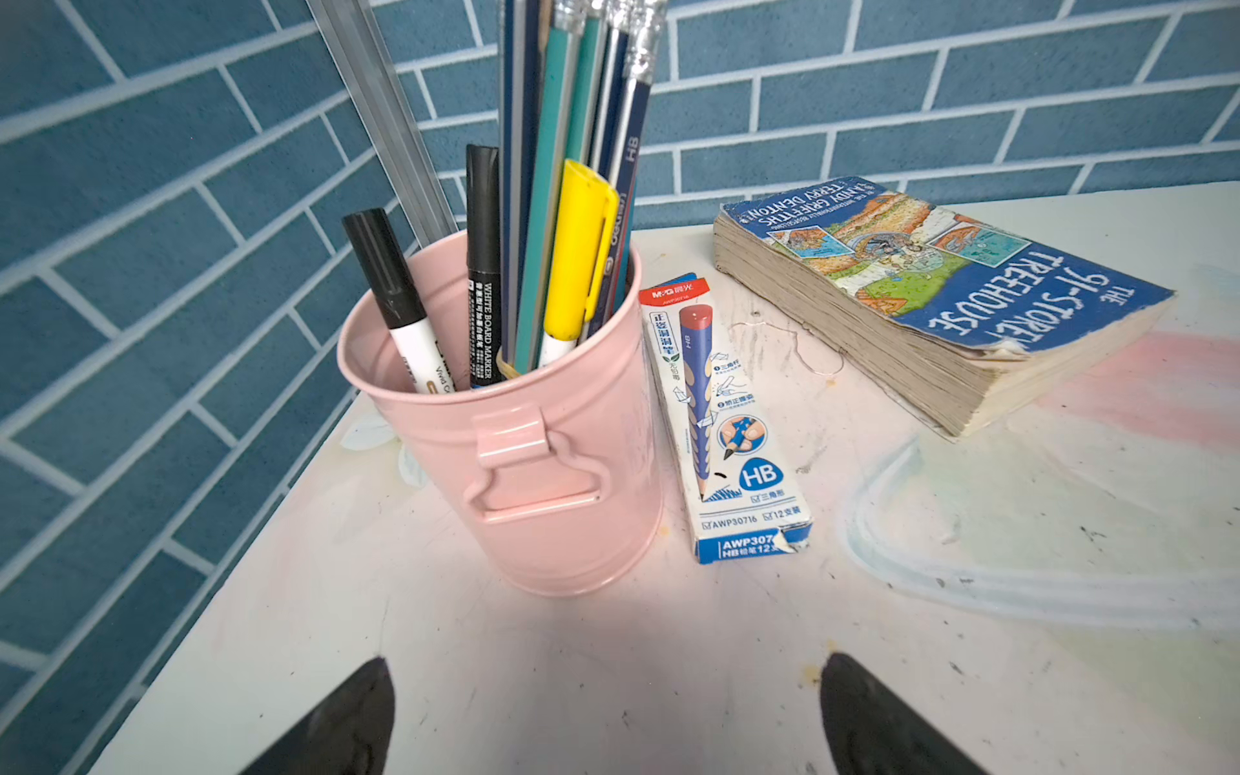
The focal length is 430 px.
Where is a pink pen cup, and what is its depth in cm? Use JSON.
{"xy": [536, 450], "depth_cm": 11.5}
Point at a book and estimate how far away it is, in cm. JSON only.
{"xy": [966, 313], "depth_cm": 21.1}
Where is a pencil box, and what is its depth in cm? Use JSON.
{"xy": [746, 507], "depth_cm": 18.6}
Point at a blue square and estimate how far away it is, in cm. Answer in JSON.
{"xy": [139, 265], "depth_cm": 24.0}
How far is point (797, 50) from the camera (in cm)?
32.1
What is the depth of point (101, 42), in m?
0.223
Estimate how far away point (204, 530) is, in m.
0.274
